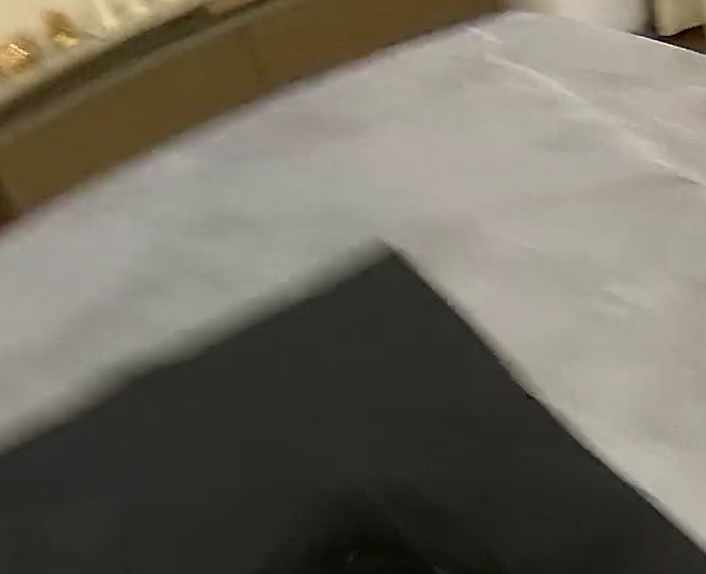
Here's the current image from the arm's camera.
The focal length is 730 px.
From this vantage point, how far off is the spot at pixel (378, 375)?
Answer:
26.5 centimeters
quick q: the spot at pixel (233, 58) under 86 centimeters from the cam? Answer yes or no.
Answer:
No
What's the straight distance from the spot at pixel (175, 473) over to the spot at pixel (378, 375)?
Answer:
7.9 centimeters
